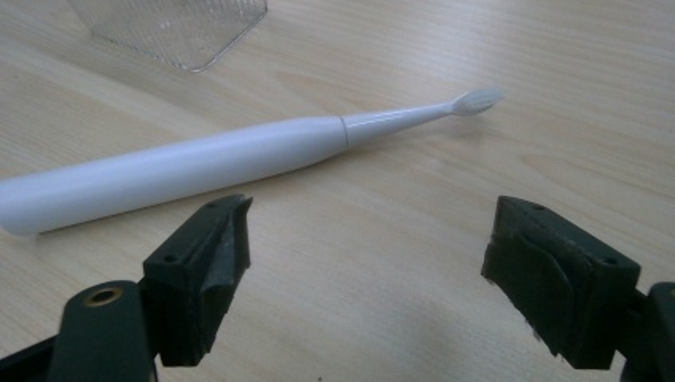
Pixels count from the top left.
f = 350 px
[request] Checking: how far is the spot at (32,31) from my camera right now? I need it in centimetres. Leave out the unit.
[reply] 24
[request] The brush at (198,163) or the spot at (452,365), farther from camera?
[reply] brush at (198,163)
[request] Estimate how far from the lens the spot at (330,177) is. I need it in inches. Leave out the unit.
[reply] 7
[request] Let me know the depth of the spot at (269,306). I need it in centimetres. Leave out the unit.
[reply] 14
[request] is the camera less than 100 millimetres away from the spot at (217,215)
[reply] yep
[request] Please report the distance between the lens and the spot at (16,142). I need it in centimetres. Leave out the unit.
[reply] 19
